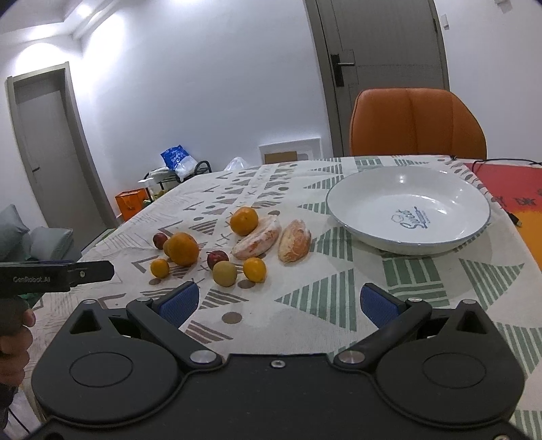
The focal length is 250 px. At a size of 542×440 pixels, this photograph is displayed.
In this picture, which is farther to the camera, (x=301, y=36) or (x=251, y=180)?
(x=301, y=36)

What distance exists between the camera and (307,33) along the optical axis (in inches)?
52.02

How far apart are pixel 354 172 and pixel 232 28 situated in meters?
1.68

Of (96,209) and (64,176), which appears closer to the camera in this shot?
(64,176)

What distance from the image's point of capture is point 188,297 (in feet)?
0.39

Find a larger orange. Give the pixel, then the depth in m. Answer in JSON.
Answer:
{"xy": [183, 249], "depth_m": 0.292}

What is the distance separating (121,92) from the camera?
1826 millimetres

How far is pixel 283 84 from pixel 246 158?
2.079 feet

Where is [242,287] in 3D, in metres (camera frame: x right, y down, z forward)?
(-0.037, 0.065, 0.251)

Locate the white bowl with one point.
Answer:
(342,216)

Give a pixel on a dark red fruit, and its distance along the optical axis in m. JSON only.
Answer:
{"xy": [216, 258], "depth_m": 0.277}

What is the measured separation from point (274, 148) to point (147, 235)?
150.2 cm

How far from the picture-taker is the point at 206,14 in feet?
4.44

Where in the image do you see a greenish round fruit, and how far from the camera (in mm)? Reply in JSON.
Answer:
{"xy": [224, 272], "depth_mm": 249}

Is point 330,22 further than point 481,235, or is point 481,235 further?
point 330,22

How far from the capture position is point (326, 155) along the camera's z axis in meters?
1.74

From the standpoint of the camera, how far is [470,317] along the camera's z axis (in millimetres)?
67

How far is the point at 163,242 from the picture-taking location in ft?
1.15

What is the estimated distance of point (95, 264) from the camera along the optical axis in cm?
18.0

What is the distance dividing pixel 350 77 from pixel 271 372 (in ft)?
5.75

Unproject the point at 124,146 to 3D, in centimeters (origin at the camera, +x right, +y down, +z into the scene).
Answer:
(-155.7, -78.6, 213.1)

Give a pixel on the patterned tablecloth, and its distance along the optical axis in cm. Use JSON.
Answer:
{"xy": [305, 304], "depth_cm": 21.4}
